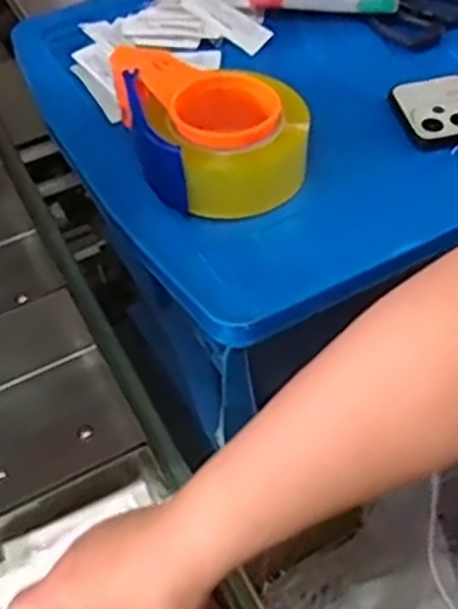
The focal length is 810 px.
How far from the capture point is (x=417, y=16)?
0.745 meters

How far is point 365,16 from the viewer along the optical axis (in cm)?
74.9

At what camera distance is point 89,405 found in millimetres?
643

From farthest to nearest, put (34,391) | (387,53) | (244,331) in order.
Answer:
(387,53) → (34,391) → (244,331)

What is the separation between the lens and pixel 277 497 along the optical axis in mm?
362

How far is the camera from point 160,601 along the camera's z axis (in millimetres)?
375

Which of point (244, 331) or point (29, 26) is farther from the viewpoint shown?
point (29, 26)

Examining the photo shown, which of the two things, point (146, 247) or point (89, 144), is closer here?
point (146, 247)

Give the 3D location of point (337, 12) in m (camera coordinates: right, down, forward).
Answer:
(0.102, -0.275, 0.745)

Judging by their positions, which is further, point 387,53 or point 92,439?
point 387,53

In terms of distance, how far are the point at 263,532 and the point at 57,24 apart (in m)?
0.585

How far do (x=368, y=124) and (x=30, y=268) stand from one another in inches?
13.34

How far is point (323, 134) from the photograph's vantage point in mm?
651

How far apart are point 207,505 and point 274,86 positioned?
0.352m

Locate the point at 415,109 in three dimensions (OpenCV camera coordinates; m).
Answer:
(0.154, -0.161, 0.651)

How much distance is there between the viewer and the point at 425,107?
652mm

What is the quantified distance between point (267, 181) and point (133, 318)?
0.372m

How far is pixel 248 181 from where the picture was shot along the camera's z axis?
0.583 metres

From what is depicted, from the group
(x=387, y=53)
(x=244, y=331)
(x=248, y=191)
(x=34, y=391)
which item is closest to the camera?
(x=244, y=331)

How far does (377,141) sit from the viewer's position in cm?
64.9

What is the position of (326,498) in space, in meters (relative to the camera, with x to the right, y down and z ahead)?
(0.043, 0.086, 0.359)

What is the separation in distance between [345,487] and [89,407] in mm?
328

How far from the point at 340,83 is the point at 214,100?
0.139 meters
